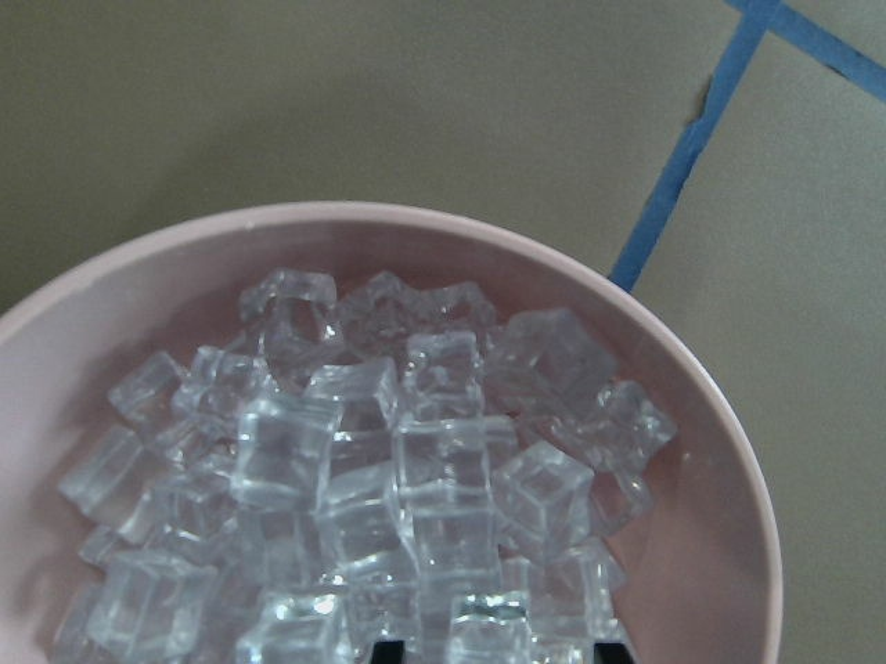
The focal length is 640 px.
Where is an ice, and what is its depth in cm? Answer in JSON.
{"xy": [148, 607], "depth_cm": 17.1}
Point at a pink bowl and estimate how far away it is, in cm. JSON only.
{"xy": [699, 601], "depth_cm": 17.1}
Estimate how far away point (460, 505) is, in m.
0.171
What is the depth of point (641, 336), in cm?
13.9
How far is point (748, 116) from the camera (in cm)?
22.9
